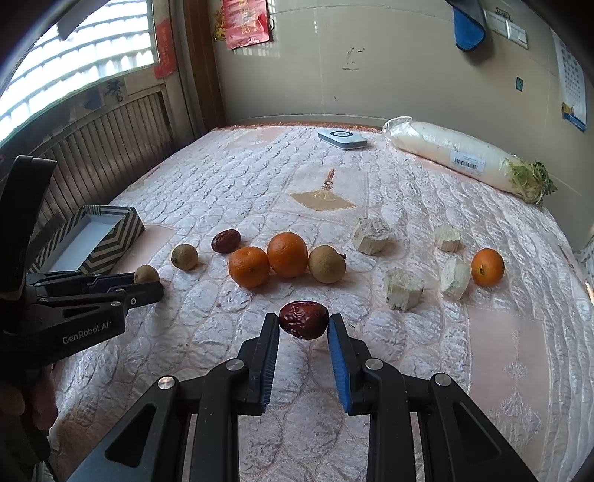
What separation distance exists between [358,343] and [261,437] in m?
0.080

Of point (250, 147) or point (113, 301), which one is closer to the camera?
point (113, 301)

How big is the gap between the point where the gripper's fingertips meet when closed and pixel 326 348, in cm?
2.6

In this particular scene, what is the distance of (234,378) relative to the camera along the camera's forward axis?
0.233 ft

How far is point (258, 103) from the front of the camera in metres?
0.645

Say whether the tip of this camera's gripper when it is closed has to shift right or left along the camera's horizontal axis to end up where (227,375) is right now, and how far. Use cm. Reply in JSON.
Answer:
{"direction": "left", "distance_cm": 2.6}

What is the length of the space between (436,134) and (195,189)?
1.280 feet

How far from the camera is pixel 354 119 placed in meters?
0.603

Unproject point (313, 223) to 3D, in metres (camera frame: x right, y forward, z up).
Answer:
(0.015, 0.226, 0.040)

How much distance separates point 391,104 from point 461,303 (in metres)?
0.659

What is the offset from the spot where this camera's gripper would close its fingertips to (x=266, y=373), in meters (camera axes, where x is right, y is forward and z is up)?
(-0.013, -0.050, -0.005)

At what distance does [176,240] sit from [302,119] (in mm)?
641

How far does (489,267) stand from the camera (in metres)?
0.137

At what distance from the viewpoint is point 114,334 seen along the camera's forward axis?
92 millimetres

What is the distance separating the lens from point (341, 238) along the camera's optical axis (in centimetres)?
20.6

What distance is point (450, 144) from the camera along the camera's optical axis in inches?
10.53

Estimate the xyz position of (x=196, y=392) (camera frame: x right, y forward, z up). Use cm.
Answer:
(-3.6, 6.6, -4.6)

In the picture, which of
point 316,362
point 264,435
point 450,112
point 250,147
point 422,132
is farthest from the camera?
point 450,112

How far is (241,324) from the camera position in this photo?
0.505 feet

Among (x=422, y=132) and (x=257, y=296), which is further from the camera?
(x=422, y=132)

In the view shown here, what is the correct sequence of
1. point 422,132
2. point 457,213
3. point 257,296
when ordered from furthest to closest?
point 422,132, point 457,213, point 257,296

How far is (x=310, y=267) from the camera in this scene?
0.542 feet

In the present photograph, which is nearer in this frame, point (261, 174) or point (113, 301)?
point (113, 301)

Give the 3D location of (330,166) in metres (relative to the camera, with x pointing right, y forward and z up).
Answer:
(0.047, 0.314, 0.143)

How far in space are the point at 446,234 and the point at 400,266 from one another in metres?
0.061

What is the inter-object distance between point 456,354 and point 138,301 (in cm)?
23.3

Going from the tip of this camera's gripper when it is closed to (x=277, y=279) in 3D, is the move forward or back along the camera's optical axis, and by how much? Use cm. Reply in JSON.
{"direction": "forward", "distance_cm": 5.0}
